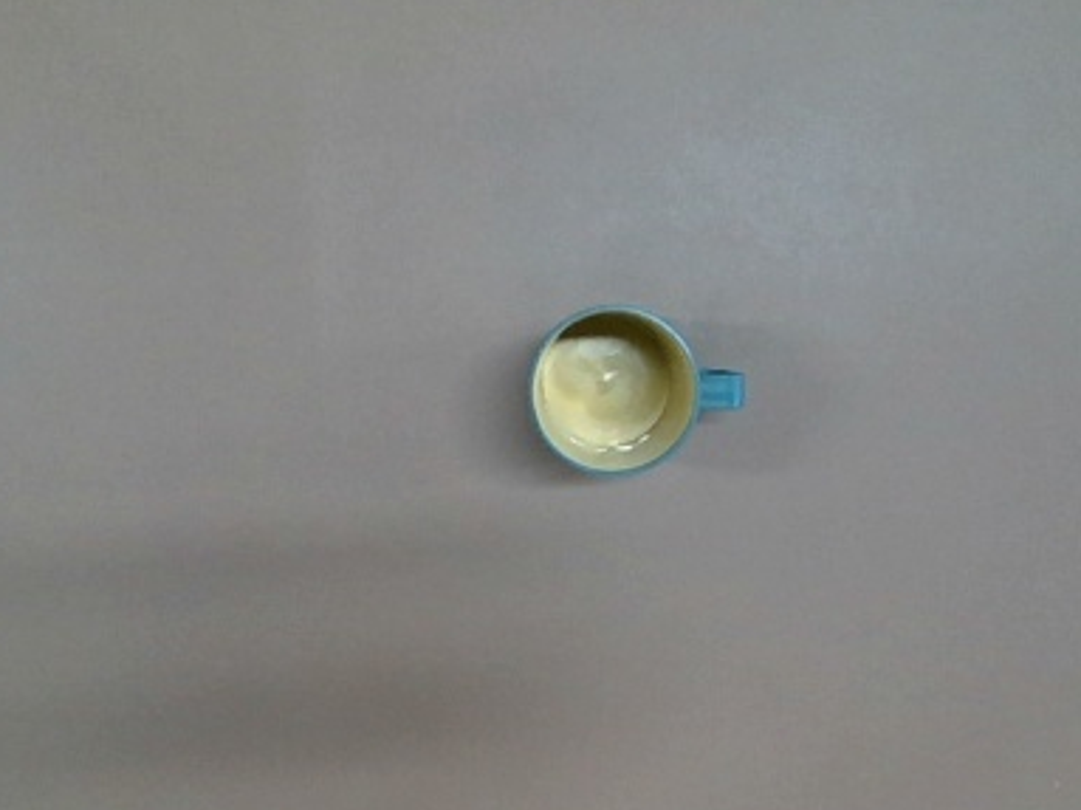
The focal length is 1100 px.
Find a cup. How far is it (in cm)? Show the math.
Position in the image: (619, 390)
Edges: (542, 440), (687, 342)
Size in the image = sqrt((687 - 542)^2 + (440 - 342)^2) = 175 px
True size ≈ 9.4 cm
Distance = focal length * true size / size in the image = 1100 * 9.4 / 175 = 59.1 cm
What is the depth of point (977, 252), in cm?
59.8
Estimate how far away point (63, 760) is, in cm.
66.1
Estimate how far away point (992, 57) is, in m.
0.58
